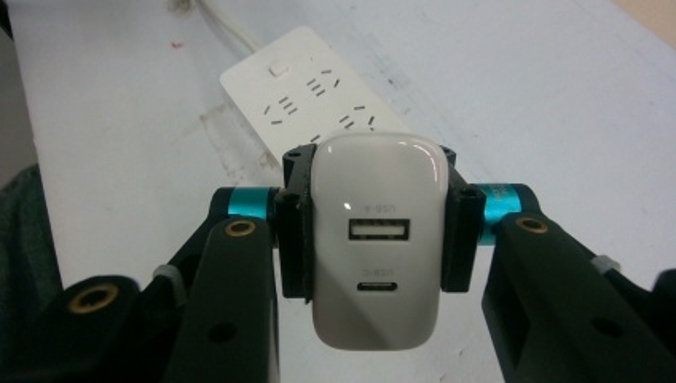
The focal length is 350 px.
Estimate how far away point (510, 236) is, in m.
0.074
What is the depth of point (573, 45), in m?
0.284
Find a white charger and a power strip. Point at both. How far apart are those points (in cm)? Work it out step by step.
White charger: at (378, 179), depth ~ 9.2 cm
Power strip: at (298, 93), depth ~ 25.6 cm
Difference in the image plane ~ 8.0 cm
Depth difference = 25.6 - 9.2 = 16.4 cm
Distance = sqrt(difference in the image plane**2 + depth difference**2) = sqrt(8.0**2 + 16.4**2) = 18.2 cm
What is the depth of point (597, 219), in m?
0.233
